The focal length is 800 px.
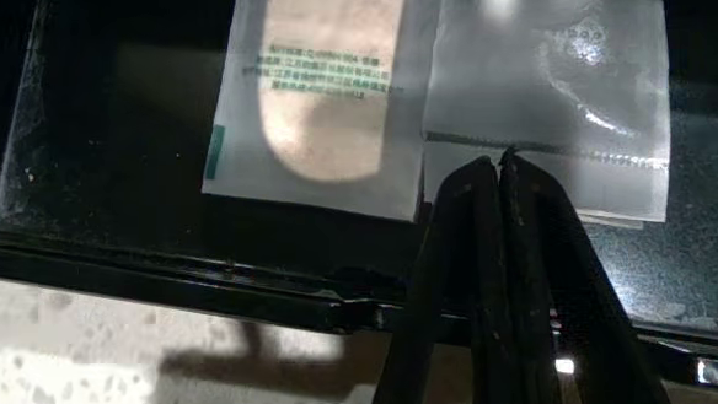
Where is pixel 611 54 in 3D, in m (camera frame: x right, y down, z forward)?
(0.042, -0.025, 0.131)

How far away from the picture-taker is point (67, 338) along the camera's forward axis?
6.51 inches

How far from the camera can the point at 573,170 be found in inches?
5.23

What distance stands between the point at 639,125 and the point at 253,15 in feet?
0.234

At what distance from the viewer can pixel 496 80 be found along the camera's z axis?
5.34 inches

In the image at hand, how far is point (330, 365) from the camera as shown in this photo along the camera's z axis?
0.515 feet

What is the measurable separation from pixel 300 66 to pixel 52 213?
0.198 ft

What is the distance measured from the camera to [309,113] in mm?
146

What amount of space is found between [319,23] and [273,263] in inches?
1.83

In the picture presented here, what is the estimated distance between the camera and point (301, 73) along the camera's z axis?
0.146 m

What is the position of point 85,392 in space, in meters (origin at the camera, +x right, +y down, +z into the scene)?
(-0.054, 0.038, 0.163)

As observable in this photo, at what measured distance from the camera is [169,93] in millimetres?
164

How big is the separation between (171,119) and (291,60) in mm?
32

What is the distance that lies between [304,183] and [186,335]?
0.041 meters

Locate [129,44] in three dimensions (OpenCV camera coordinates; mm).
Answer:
(-46, -32, 166)

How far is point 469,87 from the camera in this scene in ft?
0.450

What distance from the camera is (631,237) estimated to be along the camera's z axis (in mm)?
148

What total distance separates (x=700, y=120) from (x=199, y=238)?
10.0 centimetres
